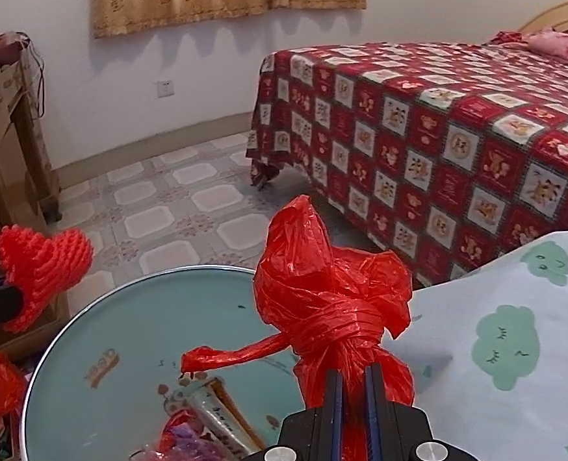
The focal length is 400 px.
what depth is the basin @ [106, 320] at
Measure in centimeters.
29.0
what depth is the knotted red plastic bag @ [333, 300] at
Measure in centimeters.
13.4
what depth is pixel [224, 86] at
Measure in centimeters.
215.3
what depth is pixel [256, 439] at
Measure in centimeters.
34.1
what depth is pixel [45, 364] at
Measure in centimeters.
23.5
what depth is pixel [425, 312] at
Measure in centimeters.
30.3
